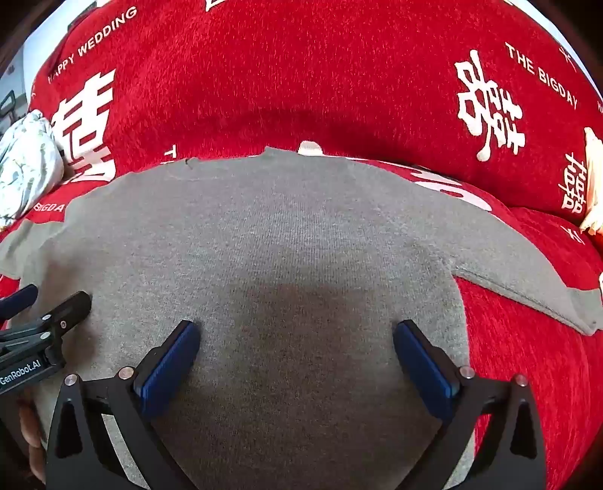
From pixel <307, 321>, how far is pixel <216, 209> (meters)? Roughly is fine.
0.13
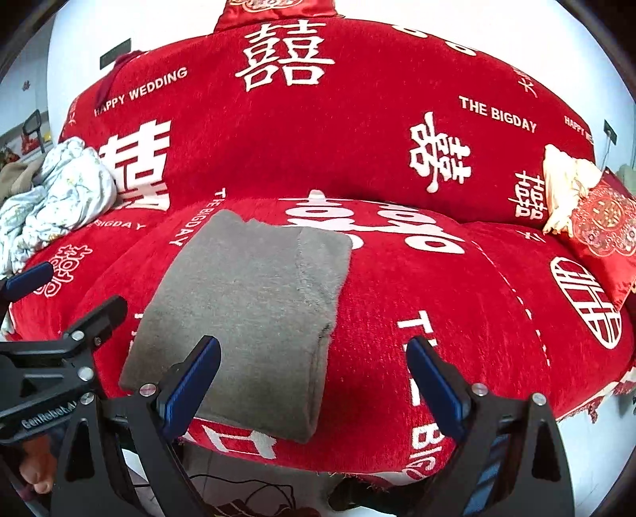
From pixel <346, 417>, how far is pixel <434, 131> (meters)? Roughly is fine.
0.63
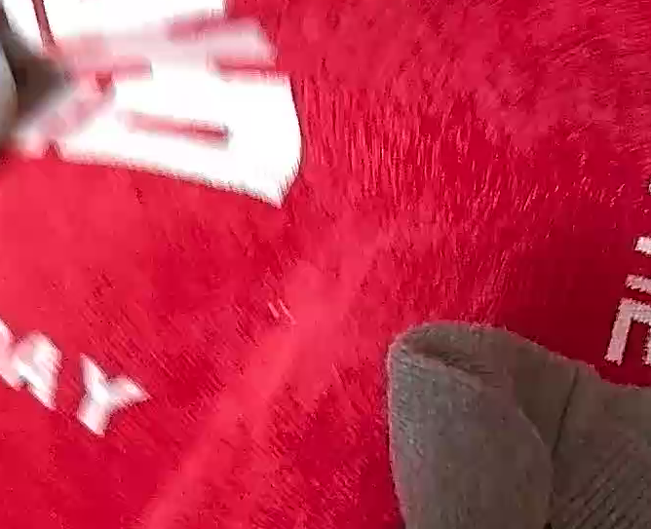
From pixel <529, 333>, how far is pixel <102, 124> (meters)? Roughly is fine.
0.28
